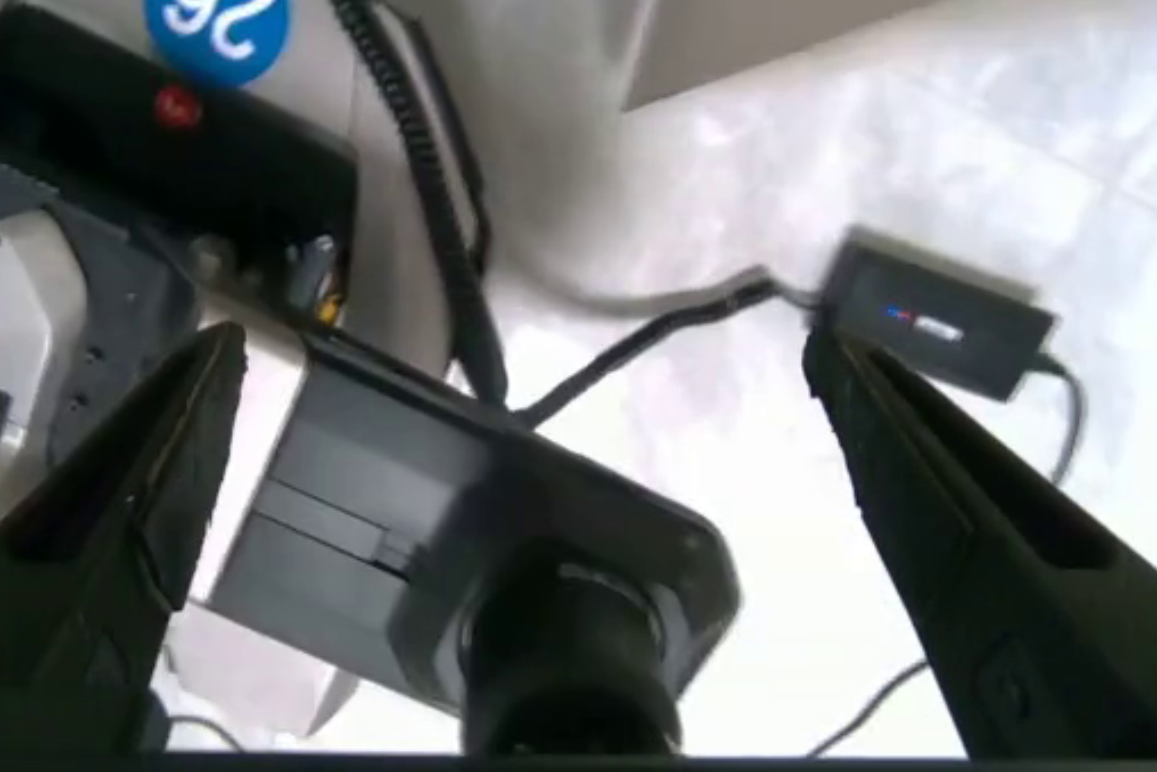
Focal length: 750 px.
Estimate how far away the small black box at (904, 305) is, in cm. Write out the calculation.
Actual size: about 22.0 cm
Edge pixels: (824, 275), (1047, 358)
Size in pixels = sqrt((1047 - 824)^2 + (358 - 275)^2) = 238 px
Depth = focal length * actual size / size in pixels = 750 * 22.0 / 238 = 69.3 cm
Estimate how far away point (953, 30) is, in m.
0.676
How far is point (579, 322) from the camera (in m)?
0.792
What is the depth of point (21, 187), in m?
0.333
